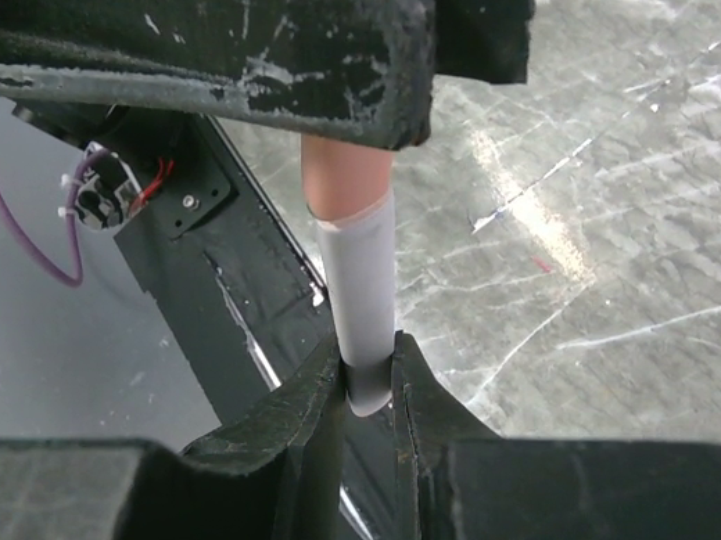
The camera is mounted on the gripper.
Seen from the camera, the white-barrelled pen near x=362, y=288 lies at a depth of 12 centimetres.
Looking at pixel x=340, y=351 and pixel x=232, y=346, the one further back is pixel x=232, y=346.
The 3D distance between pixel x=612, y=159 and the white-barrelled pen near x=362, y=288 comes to 31 centimetres.
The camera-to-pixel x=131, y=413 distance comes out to 44 centimetres.
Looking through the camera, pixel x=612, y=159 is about 36 centimetres away.
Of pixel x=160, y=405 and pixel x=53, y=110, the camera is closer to pixel x=53, y=110.
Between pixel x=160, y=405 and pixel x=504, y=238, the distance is 29 centimetres.
